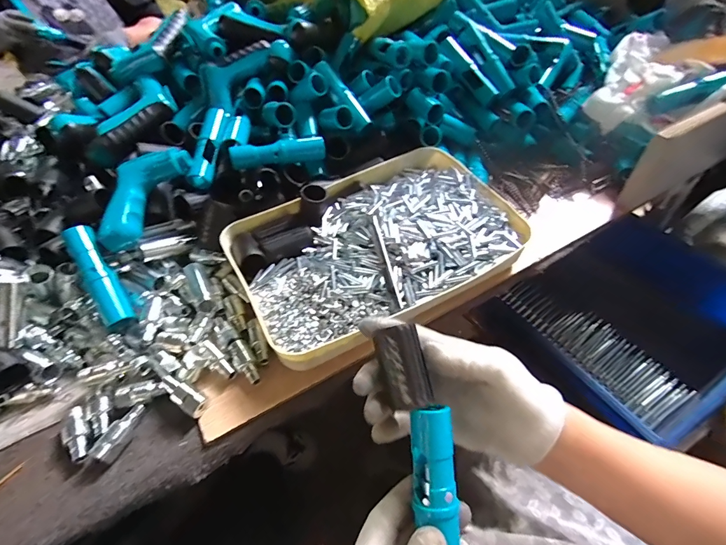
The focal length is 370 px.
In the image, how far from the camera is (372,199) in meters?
0.464

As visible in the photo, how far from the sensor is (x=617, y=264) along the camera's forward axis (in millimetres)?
684

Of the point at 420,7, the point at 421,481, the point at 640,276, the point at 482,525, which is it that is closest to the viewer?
the point at 421,481

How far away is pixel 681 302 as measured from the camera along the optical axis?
646 millimetres

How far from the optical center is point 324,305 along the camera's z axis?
1.279 feet

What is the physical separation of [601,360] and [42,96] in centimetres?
134.9

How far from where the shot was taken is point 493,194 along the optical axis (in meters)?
0.467

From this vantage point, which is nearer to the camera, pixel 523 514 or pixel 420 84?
pixel 523 514

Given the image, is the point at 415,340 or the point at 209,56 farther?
the point at 209,56

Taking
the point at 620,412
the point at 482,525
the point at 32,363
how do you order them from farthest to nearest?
the point at 620,412
the point at 482,525
the point at 32,363

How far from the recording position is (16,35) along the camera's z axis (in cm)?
96.0

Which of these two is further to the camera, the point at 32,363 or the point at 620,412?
the point at 620,412

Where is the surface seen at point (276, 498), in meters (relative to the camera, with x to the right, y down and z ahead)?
(-0.148, 0.387, 0.630)

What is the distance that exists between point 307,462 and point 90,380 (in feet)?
1.744

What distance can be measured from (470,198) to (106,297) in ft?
1.421

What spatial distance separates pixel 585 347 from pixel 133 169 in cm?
73.4

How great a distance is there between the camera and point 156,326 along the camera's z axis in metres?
0.402

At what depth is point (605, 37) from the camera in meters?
0.655

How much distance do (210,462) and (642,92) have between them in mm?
717

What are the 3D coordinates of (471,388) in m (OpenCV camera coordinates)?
(0.081, 0.086, 0.275)

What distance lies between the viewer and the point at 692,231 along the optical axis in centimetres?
67.8

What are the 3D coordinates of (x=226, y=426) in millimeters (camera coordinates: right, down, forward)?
(-129, 146, 348)

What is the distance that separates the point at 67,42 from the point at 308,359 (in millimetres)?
1314
